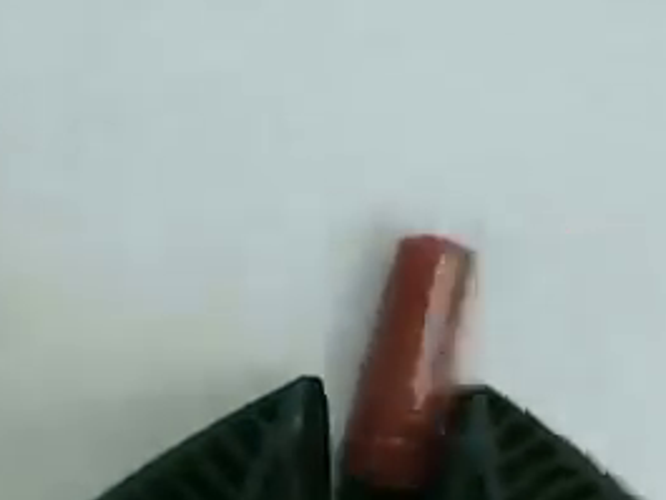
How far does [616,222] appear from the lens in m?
0.141

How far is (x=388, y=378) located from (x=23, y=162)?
0.052 metres

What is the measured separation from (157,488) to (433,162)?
5.6cm

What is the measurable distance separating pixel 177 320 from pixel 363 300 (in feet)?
0.077

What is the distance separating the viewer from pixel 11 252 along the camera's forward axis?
142 millimetres

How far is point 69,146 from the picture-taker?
14.0 centimetres

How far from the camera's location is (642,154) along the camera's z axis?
140mm

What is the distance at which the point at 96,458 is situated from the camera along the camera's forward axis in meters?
0.144

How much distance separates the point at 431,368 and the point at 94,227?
0.147 feet

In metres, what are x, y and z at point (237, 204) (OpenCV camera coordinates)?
(-0.012, -0.006, 0.144)

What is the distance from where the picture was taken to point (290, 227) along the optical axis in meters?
0.143

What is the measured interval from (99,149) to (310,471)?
4.7 centimetres

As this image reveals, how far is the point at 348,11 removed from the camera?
0.457 ft

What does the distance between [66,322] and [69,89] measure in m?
0.029

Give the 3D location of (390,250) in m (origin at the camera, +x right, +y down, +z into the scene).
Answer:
(0.007, 0.000, 0.144)

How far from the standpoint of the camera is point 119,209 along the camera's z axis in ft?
0.462

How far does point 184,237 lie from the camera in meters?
0.142

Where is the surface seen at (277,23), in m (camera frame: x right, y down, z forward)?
(-0.007, -0.028, 0.140)
